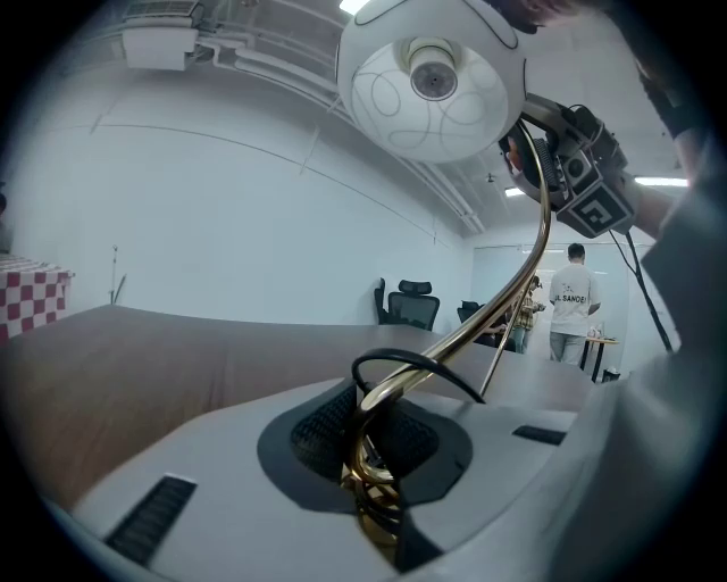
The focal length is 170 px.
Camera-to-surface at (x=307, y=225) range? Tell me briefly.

Maybe 1.5 meters.

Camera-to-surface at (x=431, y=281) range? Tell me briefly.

Maybe 2.8 meters.

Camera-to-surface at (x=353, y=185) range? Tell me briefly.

Maybe 1.8 meters.

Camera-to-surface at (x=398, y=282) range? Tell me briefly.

Maybe 2.3 meters.

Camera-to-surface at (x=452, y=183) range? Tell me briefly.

Maybe 2.7 meters.

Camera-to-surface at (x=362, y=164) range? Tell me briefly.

Maybe 1.8 meters.

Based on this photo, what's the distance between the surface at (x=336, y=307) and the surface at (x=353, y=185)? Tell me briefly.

They're about 1.4 meters apart.

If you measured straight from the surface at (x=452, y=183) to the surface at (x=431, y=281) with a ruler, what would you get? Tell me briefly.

I'd say 2.0 meters.

